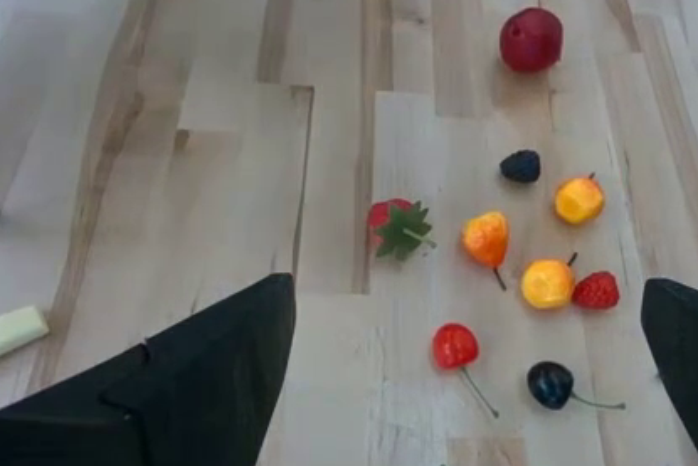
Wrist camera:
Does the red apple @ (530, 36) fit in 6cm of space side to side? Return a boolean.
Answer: True
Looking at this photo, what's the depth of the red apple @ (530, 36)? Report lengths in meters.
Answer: It's about 0.390m away.
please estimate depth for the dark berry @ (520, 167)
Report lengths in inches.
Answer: Maybe 14.3in.
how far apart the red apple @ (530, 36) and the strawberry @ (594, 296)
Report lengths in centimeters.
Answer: Best guess: 18.9cm.
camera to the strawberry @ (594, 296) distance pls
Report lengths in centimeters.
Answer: Looks like 32.6cm.
